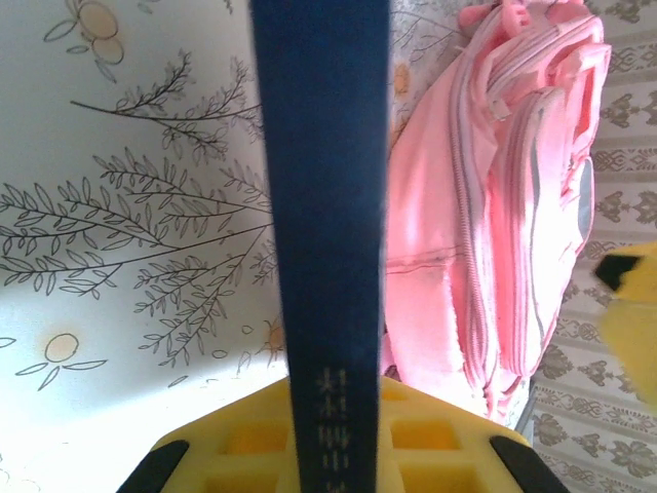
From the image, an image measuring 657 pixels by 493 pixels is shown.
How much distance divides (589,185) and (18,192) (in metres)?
0.529

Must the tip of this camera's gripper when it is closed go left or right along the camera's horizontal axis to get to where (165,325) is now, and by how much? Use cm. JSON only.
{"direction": "left", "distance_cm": 6.0}

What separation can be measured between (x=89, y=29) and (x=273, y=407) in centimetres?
11.5

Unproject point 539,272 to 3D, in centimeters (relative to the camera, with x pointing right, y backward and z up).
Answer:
(15.2, -29.1, -1.9)

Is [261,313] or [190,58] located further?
[261,313]

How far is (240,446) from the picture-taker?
70 millimetres

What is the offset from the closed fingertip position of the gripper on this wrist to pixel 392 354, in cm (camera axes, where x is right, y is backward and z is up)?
(3.6, -15.6, -3.3)

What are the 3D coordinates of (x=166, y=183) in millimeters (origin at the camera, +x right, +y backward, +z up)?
(-56, -135, 22)

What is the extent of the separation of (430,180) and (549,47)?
18.0cm

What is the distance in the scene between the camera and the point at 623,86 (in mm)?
567

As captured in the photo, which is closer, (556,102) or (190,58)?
(190,58)

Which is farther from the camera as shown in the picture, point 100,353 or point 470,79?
point 470,79

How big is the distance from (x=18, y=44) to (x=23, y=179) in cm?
3.4

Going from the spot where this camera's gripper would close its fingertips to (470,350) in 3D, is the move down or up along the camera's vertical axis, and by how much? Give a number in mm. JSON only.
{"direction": "down", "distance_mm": 25}

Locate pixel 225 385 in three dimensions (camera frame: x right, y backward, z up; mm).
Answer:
(-43, -162, -56)

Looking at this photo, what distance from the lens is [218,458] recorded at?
0.058 m

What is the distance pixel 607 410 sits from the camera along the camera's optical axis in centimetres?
66.1

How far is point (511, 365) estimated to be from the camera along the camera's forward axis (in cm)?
29.5

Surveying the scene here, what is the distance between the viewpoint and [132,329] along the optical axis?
13.0cm

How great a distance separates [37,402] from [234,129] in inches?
4.29

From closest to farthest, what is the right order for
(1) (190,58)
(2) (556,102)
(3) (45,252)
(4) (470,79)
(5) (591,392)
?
1. (3) (45,252)
2. (1) (190,58)
3. (4) (470,79)
4. (2) (556,102)
5. (5) (591,392)

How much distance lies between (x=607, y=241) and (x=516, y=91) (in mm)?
451

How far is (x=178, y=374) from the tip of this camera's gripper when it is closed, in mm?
78

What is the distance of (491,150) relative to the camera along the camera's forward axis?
0.733 feet

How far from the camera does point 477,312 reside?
0.218 m

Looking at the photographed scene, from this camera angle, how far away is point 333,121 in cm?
3.7

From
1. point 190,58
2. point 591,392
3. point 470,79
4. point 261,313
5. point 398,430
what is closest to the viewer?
point 398,430
